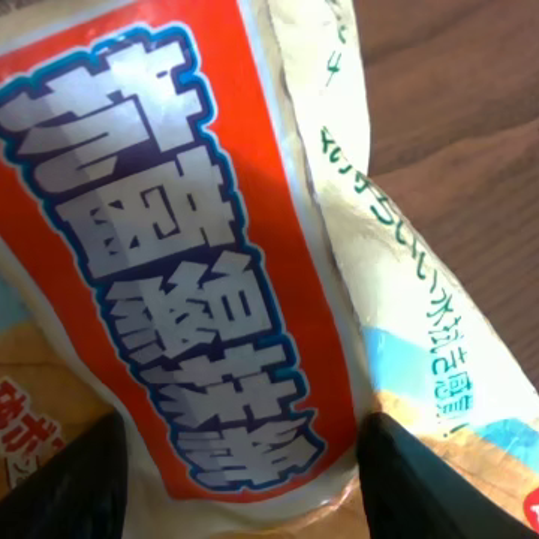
Q1. Distance and direction, both horizontal and vertical, from the gripper's aim to the snack bag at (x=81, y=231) in millimeters? Return JSON. Positive means right and up.
A1. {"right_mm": -19, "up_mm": 50}

